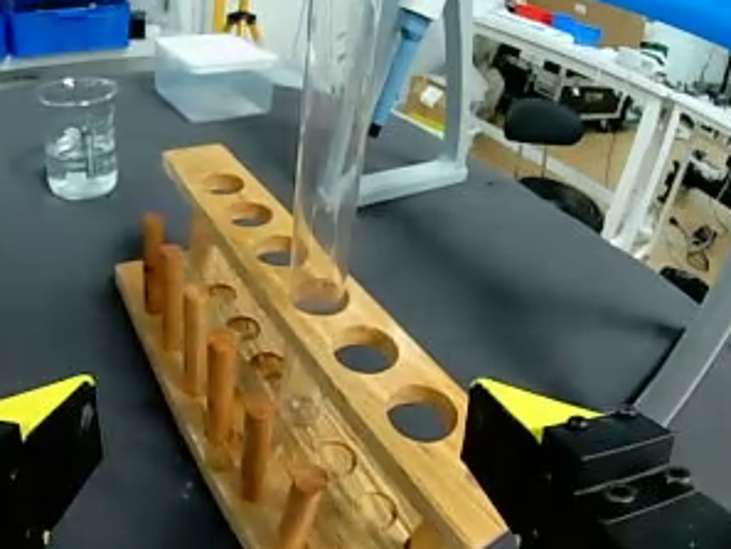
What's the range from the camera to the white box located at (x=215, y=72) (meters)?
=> 0.481 meters
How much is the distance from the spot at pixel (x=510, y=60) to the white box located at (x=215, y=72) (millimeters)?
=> 2989 millimeters
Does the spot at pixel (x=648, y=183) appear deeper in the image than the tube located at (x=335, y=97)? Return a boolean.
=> true
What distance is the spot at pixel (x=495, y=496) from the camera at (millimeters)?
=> 97 millimeters
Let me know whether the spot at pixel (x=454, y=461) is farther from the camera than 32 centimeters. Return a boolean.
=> false
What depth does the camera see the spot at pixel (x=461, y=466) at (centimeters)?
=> 14.0 centimeters
